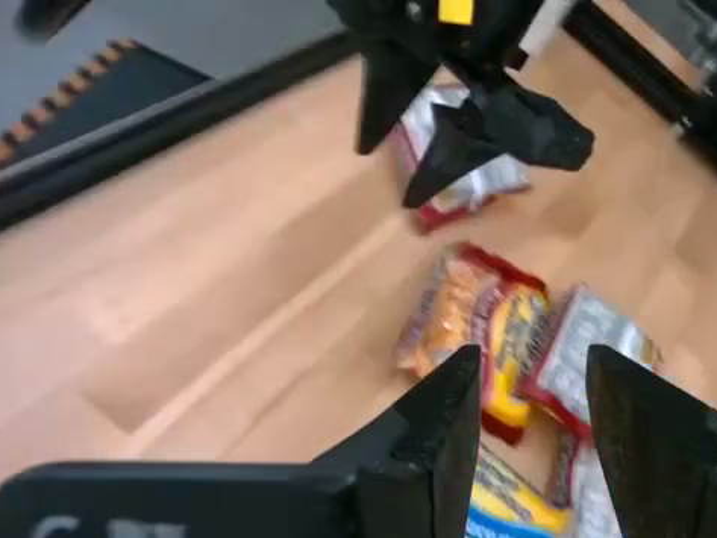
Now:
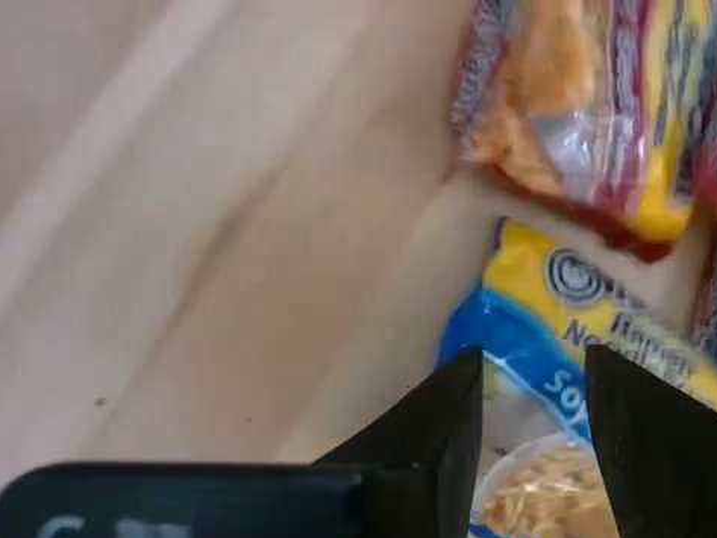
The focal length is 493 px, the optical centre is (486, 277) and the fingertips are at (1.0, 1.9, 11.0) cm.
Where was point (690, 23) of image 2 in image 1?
[520, 316]
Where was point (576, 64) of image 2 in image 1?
[453, 329]
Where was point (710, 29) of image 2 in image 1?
[533, 322]
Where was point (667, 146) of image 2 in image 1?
[507, 371]
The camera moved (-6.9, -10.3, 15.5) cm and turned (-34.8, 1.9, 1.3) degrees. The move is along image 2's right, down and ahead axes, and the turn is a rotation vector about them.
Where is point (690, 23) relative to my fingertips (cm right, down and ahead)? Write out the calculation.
Same point in image 1: (520, 316)
Lens distortion: small
Corrected for the turn = (520, 316) rotated by (34.8, -1.9, -1.3) degrees = (504, -11)
Disparity in x = 504 - 690 = -186 px
Pixels from centre = 504 - 486 = 18 px
Depth = (focal length · move right - pixels from centre · move ahead) / disparity = (493 · (-6.9) - 18 · 15.5) / (-186) = (-3401.7 - 279) / (-186) = -3680.7 / (-186) = 19.8 cm
Right of the camera ≈ 8.3 cm
Down from the camera ≈ -10.4 cm
From the fingertips = (right, down, depth) - fingertips = (8.3, -10.4, 19.8) - (1.0, 1.9, 11.0) = (7.3, -12.3, 8.8) cm
Between the fingers? no
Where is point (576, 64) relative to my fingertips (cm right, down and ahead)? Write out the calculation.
Same point in image 1: (453, 329)
Lens distortion: small
Corrected for the turn = (453, 329) rotated by (34.8, -1.9, -1.3) degrees = (428, 7)
Disparity in x = 428 - 576 = -148 px
Pixels from centre = 428 - 486 = -58 px
Depth = (focal length · move right - pixels from centre · move ahead) / disparity = (493 · (-6.9) - (-58) · 15.5) / (-148) = (-3401.7 - (-899)) / (-148) = -2502.7 / (-148) = 16.9 cm
Right of the camera = (x - centre x) · depth / focal length = (576 - 486) · 16.9 / 493 = 3.1 cm
Down from the camera = (y - centre y) · depth / focal length = (64 - 277) · 16.9 / 493 = -7.3 cm
From the fingertips = (right, down, depth) - fingertips = (3.1, -7.3, 16.9) - (1.0, 1.9, 11.0) = (2.1, -9.2, 5.9) cm
Between the fingers? no
